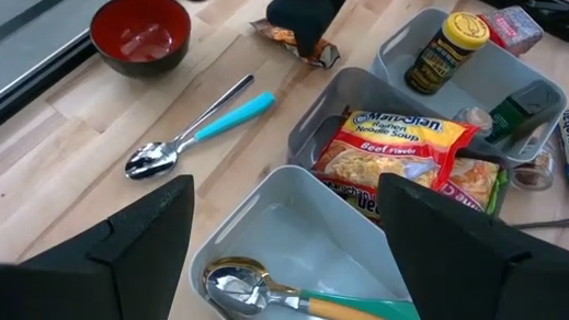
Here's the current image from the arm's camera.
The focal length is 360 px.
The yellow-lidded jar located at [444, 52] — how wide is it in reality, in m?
roughly 0.046 m
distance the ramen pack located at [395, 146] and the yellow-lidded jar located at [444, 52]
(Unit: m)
Roughly 0.152 m.
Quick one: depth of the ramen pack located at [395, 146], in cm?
Close to 34.8 cm.
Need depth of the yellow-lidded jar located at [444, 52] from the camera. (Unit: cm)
About 41.5 cm from the camera.
